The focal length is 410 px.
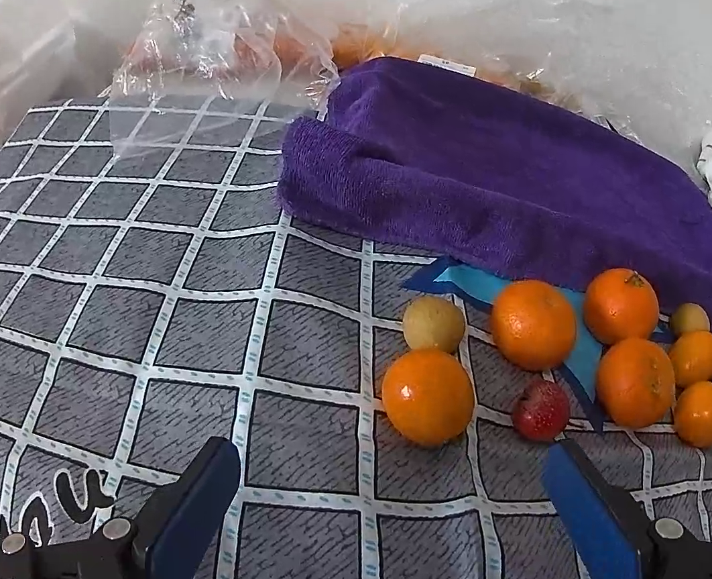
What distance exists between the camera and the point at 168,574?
0.059m

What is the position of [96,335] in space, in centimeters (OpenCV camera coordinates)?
(-10.6, 1.6, 14.3)

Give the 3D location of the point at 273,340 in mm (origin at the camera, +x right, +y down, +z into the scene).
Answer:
(-31, 19, 153)

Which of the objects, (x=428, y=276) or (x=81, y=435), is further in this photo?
(x=428, y=276)

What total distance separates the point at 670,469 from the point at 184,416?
206 mm

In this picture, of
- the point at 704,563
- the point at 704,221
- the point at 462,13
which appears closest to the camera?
the point at 704,563

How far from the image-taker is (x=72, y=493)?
10.0 cm

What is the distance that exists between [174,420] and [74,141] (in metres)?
0.234

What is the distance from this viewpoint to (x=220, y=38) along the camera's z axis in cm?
27.8

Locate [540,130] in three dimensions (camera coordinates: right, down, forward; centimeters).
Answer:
(16.4, -15.0, 33.2)

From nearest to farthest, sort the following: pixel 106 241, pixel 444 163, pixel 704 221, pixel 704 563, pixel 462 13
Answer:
pixel 704 563
pixel 106 241
pixel 444 163
pixel 704 221
pixel 462 13

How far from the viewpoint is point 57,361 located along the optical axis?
0.432 feet

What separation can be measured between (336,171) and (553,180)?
19.5 cm

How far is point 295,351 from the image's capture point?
0.497 feet

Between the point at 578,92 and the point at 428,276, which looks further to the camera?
the point at 578,92

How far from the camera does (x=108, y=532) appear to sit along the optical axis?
2.41 inches

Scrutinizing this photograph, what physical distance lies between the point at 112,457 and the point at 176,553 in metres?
0.068

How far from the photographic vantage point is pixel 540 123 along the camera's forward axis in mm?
330

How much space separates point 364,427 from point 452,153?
8.15 inches

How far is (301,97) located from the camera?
269 mm

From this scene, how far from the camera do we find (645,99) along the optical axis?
1.211ft

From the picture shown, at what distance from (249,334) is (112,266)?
3.19 inches
